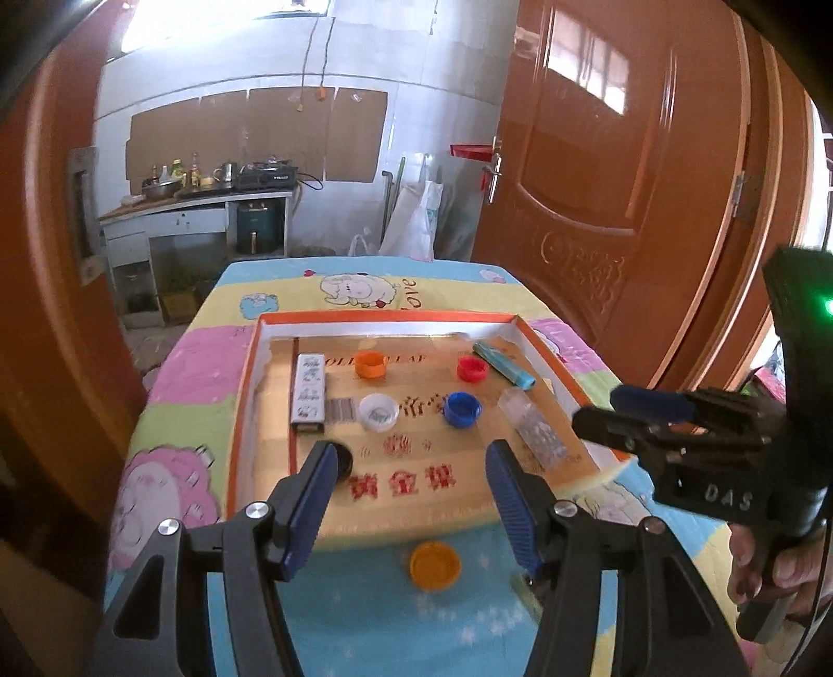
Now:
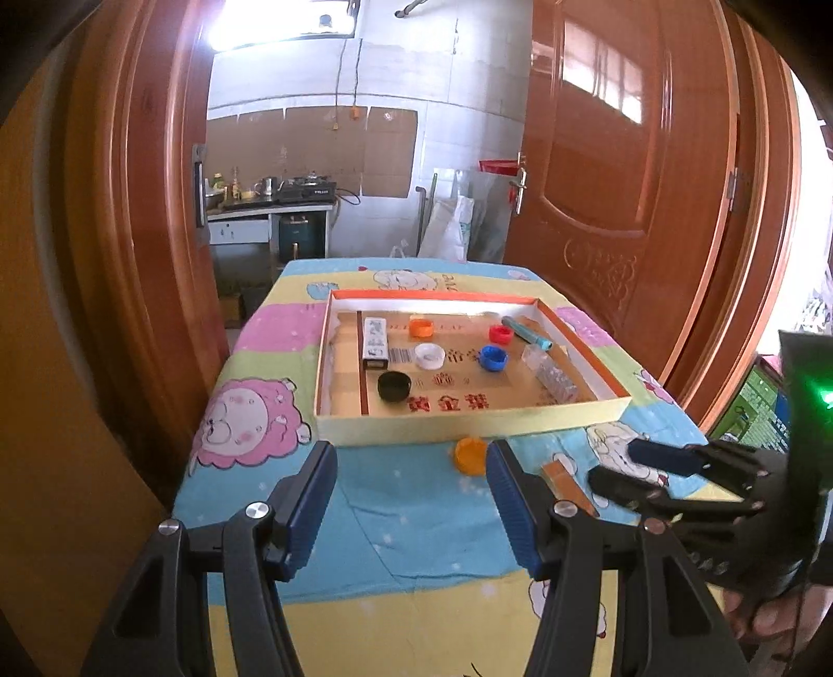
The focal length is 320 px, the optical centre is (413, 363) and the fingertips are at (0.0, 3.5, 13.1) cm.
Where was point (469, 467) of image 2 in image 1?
[428, 581]
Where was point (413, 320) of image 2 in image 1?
[361, 353]
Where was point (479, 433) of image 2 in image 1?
[442, 528]
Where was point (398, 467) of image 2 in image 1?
[337, 588]
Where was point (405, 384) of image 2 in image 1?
[346, 457]
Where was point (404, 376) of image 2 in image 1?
[344, 448]
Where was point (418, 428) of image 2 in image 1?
[363, 526]
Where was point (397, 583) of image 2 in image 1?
out of view
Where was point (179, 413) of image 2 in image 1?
[80, 489]
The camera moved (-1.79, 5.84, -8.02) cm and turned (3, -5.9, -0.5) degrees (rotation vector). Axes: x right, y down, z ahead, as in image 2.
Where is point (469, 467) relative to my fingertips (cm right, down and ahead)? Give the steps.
Match in image 1: (428, 581)
Lens distortion: too large to triangulate
Depth by eye ~ 22.1 cm
Right of the camera ~ 4.0 cm
Down from the camera ~ 7.5 cm
Offset = (right, down, depth) - fingertips = (4.0, 7.5, 22.1) - (0.0, 3.5, 13.1) = (4.0, 4.0, 9.0) cm
Would closing now pinch that exact spot? no
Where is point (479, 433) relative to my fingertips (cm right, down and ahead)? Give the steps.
Match in image 1: (442, 528)
Lens distortion: too large to triangulate
Depth by eye ~ 24.9 cm
Right of the camera = (x - centre x) * depth / focal length = (479 - 413) * 24.9 / 320 = 5.1 cm
Down from the camera = (y - centre y) * depth / focal length = (433 - 363) * 24.9 / 320 = 5.4 cm
Offset = (right, down, depth) - fingertips = (5.1, 5.4, 24.9) - (0.0, 3.5, 13.1) = (5.1, 1.9, 11.8) cm
Would closing now pinch that exact spot? no
